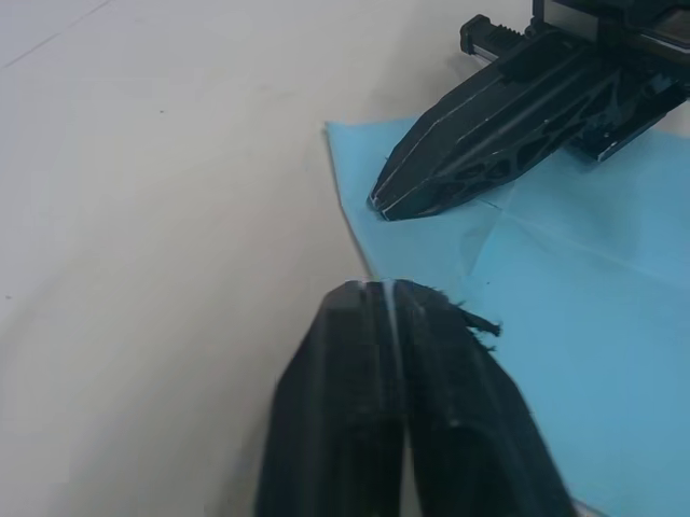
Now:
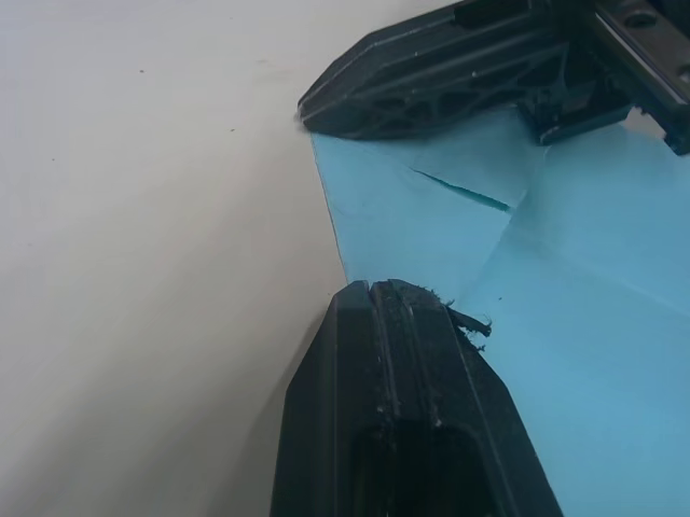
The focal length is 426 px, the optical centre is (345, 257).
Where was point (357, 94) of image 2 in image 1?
moved
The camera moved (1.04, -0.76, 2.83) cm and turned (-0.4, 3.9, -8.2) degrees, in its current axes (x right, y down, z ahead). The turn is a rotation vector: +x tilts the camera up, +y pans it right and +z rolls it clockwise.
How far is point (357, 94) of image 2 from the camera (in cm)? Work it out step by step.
Same point in image 1: it moved, so can't triangulate
Depth ≈ 11.0 cm
